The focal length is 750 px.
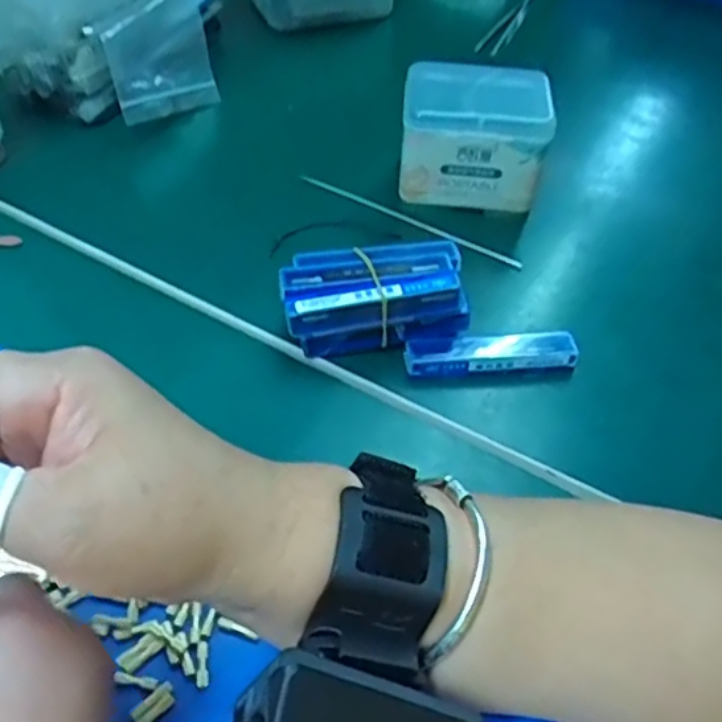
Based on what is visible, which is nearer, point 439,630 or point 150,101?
point 439,630

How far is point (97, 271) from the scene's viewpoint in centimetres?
43.6

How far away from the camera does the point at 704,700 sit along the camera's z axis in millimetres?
245

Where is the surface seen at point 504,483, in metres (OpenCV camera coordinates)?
(0.068, 0.058, 0.357)

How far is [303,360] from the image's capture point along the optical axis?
39.9 centimetres

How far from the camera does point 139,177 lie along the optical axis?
55.7cm

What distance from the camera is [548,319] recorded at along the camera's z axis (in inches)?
16.44

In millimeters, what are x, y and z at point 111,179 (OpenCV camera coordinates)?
(-184, -134, 555)

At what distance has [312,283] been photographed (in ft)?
1.256

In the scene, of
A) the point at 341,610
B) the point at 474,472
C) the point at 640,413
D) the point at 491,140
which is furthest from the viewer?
the point at 491,140

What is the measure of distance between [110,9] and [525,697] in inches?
20.14

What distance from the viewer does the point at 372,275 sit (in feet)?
1.261

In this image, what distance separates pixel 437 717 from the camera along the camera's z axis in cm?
21.5

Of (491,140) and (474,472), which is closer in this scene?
(474,472)

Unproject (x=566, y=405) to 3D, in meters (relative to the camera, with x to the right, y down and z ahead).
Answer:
(0.108, 0.023, 0.392)

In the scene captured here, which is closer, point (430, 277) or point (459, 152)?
point (430, 277)

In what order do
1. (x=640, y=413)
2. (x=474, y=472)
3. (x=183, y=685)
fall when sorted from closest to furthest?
(x=183, y=685) → (x=474, y=472) → (x=640, y=413)

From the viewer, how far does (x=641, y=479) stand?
0.391m

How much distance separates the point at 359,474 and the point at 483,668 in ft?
0.233

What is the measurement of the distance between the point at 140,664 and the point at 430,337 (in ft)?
0.698

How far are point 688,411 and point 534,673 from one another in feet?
0.715

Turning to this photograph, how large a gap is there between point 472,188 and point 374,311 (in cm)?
13.9

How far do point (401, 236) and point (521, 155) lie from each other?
8.7cm
